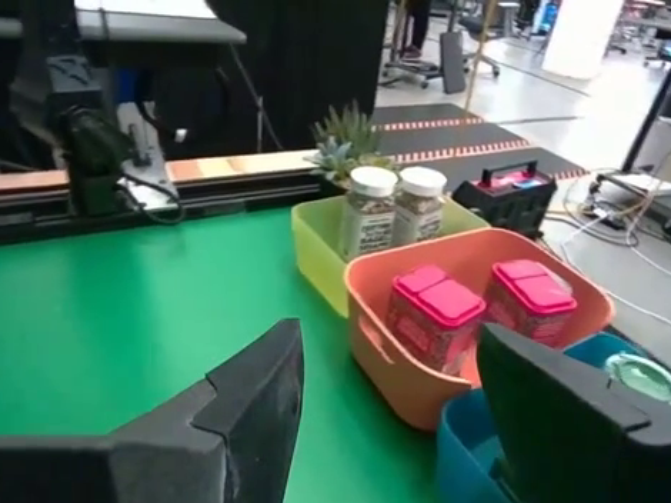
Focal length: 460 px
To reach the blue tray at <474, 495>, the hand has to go right.
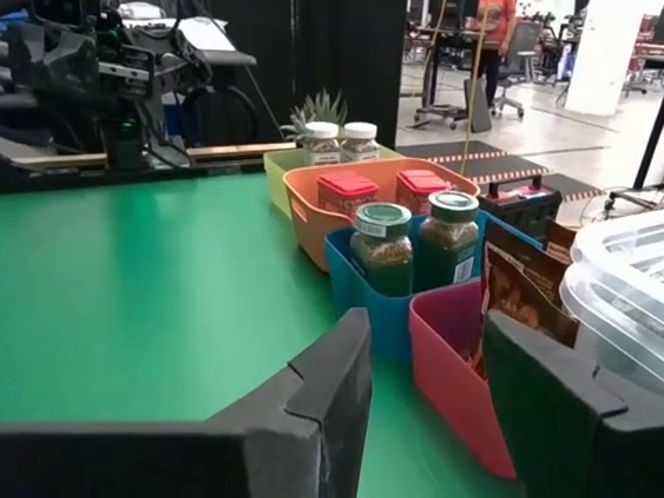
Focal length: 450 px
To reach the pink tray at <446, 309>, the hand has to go right.
